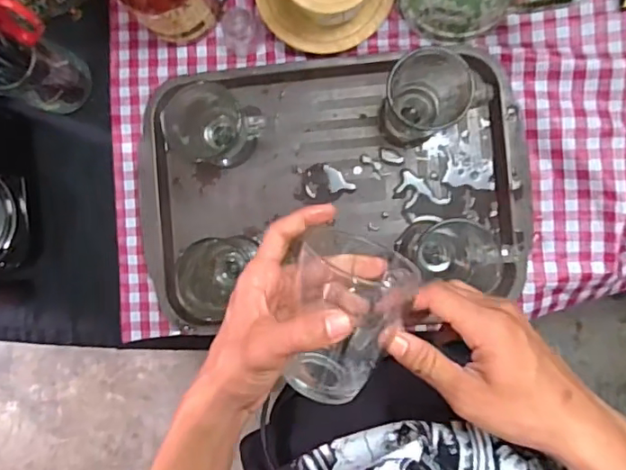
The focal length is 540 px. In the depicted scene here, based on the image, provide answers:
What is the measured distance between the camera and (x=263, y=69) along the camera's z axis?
1.994 ft

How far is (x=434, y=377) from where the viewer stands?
13.67 inches

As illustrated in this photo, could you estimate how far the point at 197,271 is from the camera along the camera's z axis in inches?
22.79

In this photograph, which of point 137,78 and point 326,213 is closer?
point 326,213

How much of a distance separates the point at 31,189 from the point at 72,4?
8.98 inches

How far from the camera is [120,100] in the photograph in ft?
2.063

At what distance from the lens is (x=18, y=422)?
1.307 metres

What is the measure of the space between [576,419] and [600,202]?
1.114 ft

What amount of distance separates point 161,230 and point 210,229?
57mm

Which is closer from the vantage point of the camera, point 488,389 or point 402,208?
point 488,389

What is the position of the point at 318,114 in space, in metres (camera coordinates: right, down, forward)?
(0.004, -0.143, 0.624)

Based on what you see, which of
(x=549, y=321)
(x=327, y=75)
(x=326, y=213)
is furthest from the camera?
(x=549, y=321)

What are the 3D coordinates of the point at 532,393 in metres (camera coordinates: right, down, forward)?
(0.124, 0.089, 0.329)

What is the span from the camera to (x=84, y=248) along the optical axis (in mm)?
648

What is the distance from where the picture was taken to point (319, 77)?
1.997 feet

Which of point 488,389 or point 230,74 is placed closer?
point 488,389

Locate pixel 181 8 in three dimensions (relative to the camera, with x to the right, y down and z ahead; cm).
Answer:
(-13.5, -23.1, 52.2)

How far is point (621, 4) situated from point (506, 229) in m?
0.260

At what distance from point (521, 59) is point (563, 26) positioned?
2.24 inches

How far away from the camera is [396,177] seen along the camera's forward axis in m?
0.628

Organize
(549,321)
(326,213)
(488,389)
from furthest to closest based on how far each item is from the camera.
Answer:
(549,321) > (326,213) > (488,389)

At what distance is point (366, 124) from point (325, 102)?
0.179 feet

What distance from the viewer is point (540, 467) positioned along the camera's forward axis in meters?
0.398
